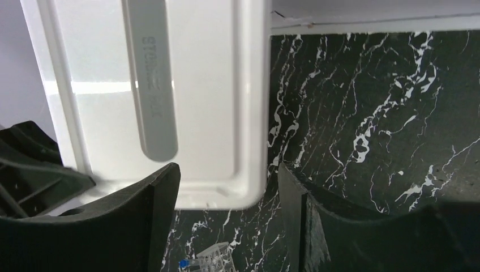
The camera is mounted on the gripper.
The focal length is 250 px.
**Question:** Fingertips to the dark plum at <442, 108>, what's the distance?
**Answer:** No dark plum visible

